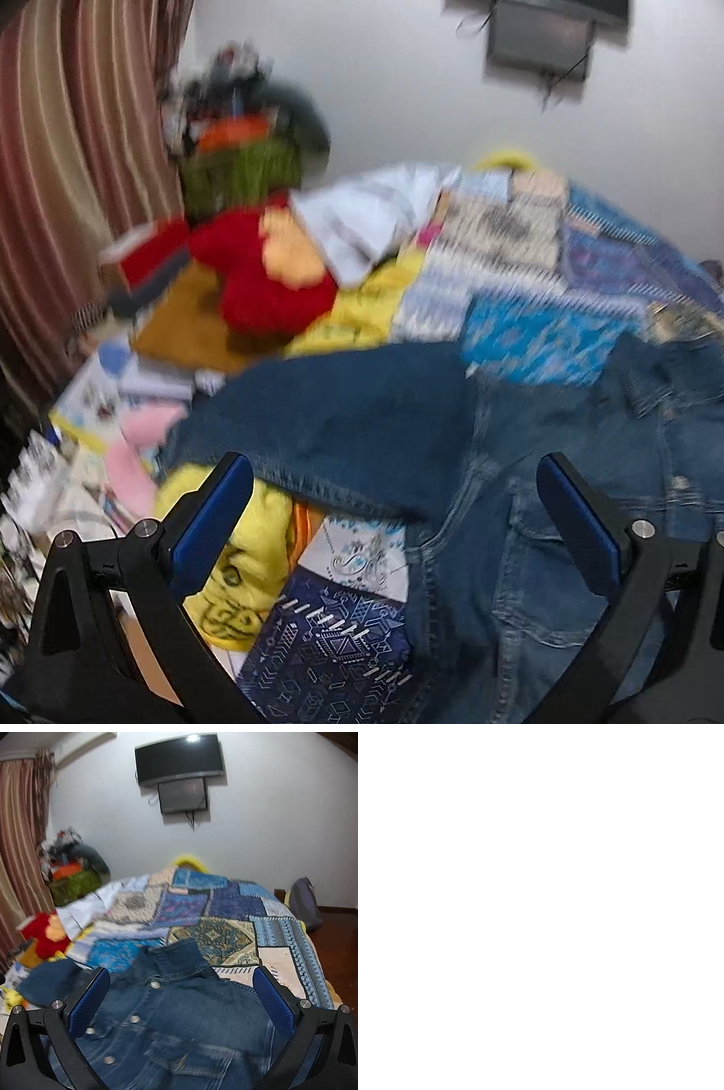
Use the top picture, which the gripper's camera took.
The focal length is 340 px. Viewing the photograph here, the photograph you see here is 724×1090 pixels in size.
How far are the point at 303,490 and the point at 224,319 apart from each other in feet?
0.934

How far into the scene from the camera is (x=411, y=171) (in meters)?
0.710

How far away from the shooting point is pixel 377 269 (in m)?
0.515

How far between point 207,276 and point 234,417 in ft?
1.344

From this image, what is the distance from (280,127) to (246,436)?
57.48 inches

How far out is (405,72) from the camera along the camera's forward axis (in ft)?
3.468

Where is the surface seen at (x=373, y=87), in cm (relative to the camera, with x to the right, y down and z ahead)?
(1.6, -119.8, 114.5)

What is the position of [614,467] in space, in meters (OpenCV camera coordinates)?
(0.244, 0.105, 0.256)

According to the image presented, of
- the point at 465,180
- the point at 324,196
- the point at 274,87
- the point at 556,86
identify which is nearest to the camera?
the point at 324,196

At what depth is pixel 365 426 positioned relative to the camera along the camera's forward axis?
0.267 metres

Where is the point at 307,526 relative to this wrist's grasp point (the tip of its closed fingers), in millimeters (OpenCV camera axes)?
(-52, 78, 84)

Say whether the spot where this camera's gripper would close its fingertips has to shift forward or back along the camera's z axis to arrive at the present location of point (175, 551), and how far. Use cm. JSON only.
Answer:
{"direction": "back", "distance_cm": 6.3}

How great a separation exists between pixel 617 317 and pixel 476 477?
296 mm

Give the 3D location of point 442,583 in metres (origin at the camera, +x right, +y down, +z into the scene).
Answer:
(0.055, 0.166, 0.212)

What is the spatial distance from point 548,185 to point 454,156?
0.847m

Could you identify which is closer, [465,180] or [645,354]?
[645,354]

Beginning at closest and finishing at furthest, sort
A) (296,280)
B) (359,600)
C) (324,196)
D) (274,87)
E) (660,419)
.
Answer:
(359,600)
(660,419)
(296,280)
(324,196)
(274,87)

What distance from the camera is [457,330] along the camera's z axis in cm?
39.1

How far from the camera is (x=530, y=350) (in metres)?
0.378

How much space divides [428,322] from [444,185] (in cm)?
43.9

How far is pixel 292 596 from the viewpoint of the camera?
20.8cm

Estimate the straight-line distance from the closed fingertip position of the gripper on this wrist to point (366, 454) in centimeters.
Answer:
12.9

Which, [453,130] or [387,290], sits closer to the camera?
[387,290]

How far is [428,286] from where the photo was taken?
1.404 feet

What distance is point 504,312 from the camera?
39.9 cm

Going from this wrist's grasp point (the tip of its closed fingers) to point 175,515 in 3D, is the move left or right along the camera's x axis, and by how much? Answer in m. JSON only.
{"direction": "left", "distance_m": 0.065}
